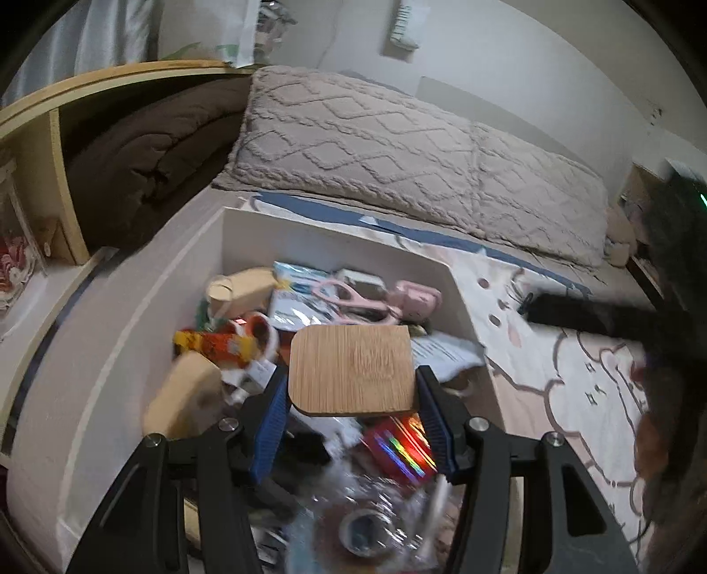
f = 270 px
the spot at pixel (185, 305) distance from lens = 211 mm.
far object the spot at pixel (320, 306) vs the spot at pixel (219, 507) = The spot at pixel (320, 306).
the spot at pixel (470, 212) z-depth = 666 mm.
